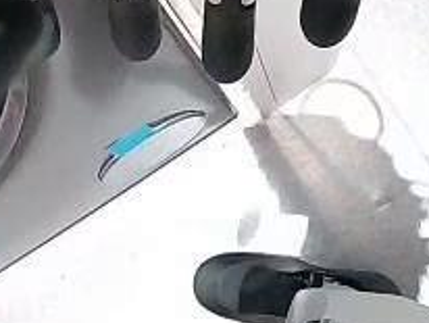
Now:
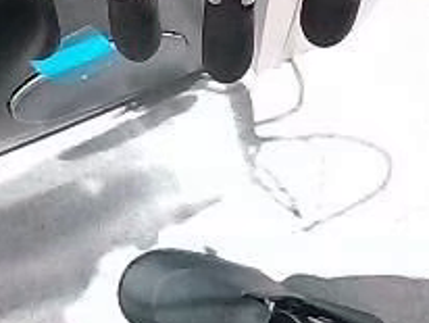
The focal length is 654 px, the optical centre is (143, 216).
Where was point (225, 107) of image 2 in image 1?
[252, 141]
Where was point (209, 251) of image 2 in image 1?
[255, 251]
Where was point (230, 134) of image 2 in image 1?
[258, 161]
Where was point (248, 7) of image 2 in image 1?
on the gripper
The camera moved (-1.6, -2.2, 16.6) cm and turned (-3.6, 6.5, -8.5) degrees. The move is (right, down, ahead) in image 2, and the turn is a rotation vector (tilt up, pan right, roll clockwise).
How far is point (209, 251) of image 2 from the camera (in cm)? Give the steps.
Same point in image 1: (255, 251)
Lens distortion: small
Corrected for the turn = (255, 251) rotated by (3.6, -6.5, 8.5) degrees = (177, 220)
Disparity in x = 177 - 209 = -32 px
Pixels from centre = 177 - 143 = 34 px
Depth = (focal length · move right - pixels from centre · move ahead) / disparity = (654 · (-1.6) - 34 · 16.6) / (-32) = (-1046.4 - 564.4) / (-32) = -1610.8 / (-32) = 50.3 cm
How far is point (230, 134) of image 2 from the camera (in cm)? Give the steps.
Same point in image 1: (258, 161)
Lens distortion: small
Corrected for the turn = (258, 161) rotated by (3.6, -6.5, 8.5) degrees = (193, 133)
Disparity in x = 193 - 230 = -37 px
Pixels from centre = 193 - 143 = 50 px
Depth = (focal length · move right - pixels from centre · move ahead) / disparity = (654 · (-1.6) - 50 · 16.6) / (-37) = (-1046.4 - 830) / (-37) = -1876.4 / (-37) = 50.7 cm
